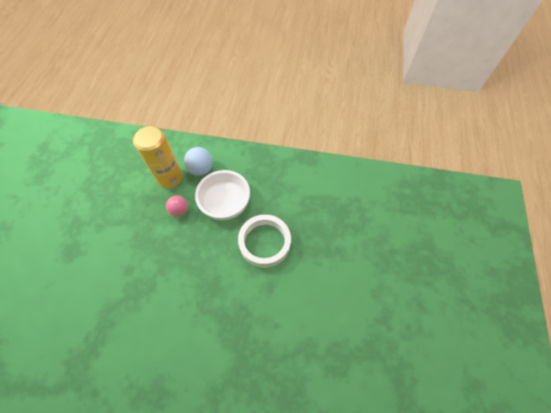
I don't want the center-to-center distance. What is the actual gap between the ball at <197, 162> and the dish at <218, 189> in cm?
approx. 1.3 cm
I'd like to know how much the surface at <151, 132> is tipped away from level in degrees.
approx. 0°
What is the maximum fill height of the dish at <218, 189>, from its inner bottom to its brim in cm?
approx. 2.5 cm
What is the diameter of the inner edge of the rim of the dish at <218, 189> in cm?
approx. 9.4 cm
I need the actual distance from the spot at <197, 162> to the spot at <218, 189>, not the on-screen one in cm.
approx. 6.8 cm
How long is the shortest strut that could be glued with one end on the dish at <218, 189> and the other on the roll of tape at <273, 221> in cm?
approx. 2.3 cm
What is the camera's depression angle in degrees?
approx. 63°
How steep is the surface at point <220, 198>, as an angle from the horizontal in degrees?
approx. 0°
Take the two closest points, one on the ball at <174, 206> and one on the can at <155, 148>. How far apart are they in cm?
approx. 3.5 cm
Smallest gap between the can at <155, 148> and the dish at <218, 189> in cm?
approx. 5.0 cm
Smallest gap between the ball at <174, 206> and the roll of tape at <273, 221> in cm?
approx. 11.5 cm
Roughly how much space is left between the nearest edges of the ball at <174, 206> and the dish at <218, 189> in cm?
approx. 1.9 cm
